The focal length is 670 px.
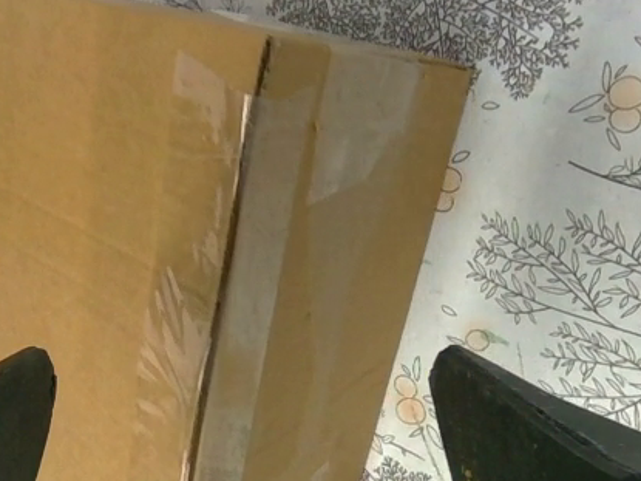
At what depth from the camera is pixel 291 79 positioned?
0.155 meters

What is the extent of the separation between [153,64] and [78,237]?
5.9cm

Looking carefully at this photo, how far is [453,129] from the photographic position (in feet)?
0.786

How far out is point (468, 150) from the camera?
24.1 centimetres

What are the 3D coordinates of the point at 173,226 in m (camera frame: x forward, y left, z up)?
(0.166, 0.037, 0.003)

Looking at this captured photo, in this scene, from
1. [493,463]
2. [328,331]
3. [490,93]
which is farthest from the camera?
[490,93]

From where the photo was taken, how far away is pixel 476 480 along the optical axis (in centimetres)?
12.3

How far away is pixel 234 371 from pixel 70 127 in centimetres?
8.4

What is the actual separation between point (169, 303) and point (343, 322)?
0.222 ft

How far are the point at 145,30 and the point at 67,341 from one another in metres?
0.098

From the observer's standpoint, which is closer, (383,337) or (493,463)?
(493,463)

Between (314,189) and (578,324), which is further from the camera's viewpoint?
(578,324)

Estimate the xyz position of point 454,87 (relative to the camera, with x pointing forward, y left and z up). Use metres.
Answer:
(0.228, -0.043, 0.050)

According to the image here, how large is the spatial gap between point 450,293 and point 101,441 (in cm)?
13.4

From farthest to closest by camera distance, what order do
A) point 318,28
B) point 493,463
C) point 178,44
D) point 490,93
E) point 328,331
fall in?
1. point 318,28
2. point 490,93
3. point 328,331
4. point 178,44
5. point 493,463

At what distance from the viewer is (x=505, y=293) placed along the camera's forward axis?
240 mm

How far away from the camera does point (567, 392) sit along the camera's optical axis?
0.233 meters

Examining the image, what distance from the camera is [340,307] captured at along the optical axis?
21.3cm

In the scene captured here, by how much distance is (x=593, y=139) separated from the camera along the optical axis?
0.219 metres

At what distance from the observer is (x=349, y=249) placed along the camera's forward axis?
205mm

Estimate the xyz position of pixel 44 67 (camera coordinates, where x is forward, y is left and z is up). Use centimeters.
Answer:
(19.1, 8.1, 5.1)

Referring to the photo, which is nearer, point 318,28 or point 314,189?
point 314,189

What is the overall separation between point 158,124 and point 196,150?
1.5 centimetres
